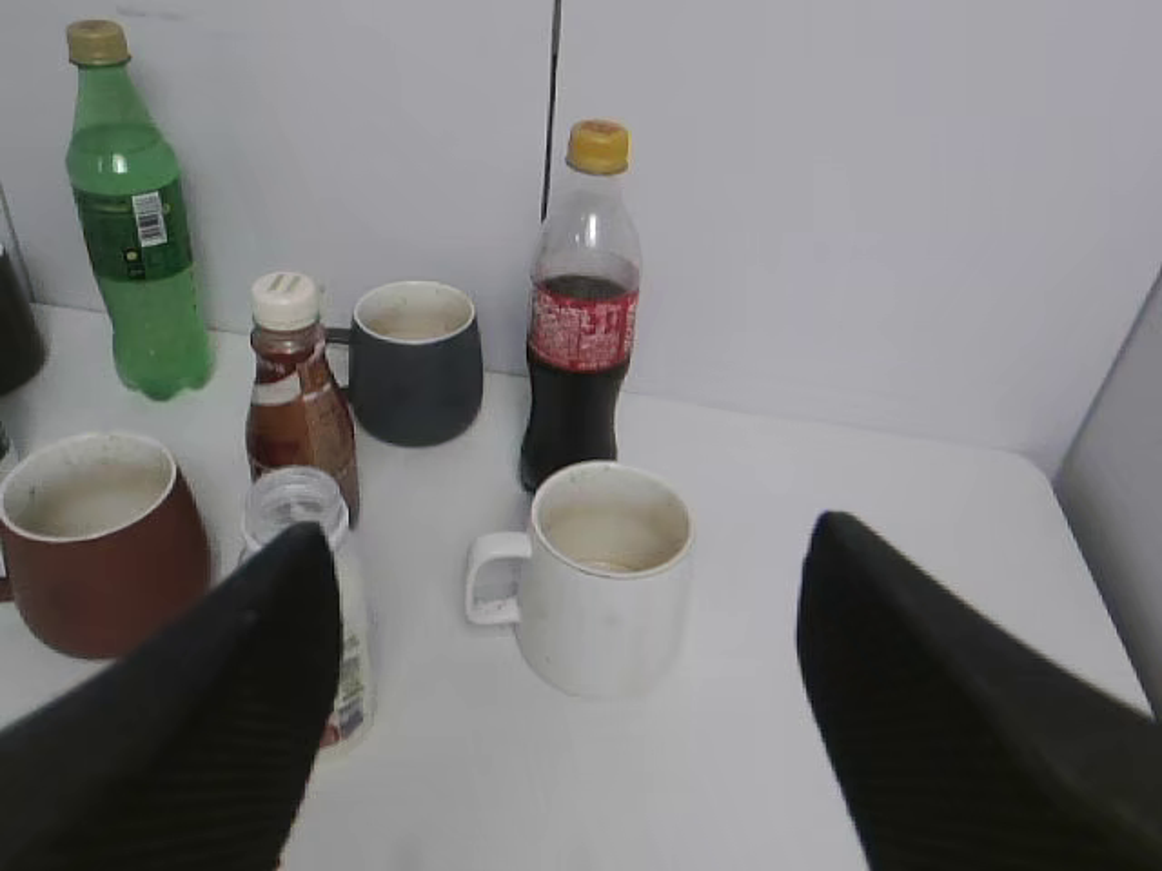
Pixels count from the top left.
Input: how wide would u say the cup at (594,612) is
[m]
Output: roughly 0.106 metres
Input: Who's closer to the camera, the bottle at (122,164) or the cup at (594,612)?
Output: the cup
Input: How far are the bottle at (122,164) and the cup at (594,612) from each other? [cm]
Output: roughly 37.5 centimetres
